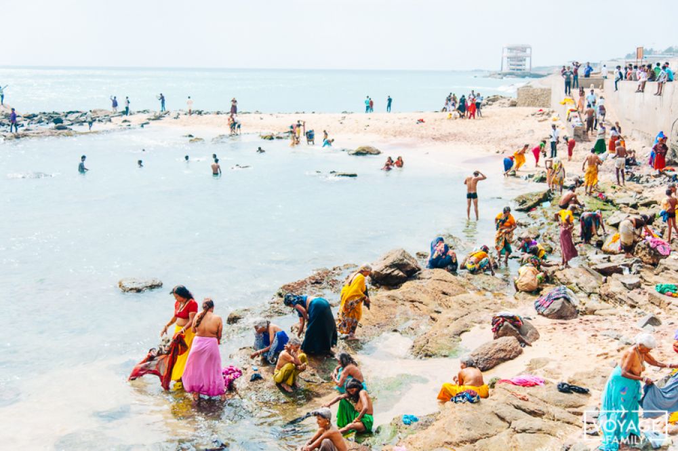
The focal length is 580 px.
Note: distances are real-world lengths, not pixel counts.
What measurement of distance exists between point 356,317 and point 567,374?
3.89 m

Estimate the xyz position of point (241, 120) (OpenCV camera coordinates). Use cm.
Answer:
(-844, -905, 4988)

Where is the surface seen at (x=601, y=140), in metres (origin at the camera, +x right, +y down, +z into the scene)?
(11.32, -3.65, 24.95)

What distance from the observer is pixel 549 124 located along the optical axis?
32.2 meters

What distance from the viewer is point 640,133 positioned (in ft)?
81.2

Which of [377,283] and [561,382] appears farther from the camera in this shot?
[377,283]

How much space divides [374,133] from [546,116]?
37.2ft

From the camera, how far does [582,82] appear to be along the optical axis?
111 ft

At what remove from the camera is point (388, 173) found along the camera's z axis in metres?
29.1

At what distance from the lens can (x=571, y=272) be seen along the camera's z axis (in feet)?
42.2

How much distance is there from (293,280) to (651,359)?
977 centimetres

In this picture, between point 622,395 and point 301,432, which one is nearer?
point 622,395

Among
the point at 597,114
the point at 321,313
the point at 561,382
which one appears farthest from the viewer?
the point at 597,114

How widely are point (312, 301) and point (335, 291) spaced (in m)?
3.90

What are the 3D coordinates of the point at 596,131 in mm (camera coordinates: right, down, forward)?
(12391, -4506, 27891)

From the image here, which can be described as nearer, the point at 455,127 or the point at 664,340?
the point at 664,340

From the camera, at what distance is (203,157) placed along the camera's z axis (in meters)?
35.7

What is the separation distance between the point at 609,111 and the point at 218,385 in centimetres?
2719

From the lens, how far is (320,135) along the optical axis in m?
40.8

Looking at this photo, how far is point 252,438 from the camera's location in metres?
7.92

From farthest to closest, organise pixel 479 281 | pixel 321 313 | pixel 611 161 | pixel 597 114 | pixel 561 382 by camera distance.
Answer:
pixel 597 114 > pixel 611 161 > pixel 479 281 > pixel 321 313 > pixel 561 382

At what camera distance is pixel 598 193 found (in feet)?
66.0

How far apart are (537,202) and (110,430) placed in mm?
16387
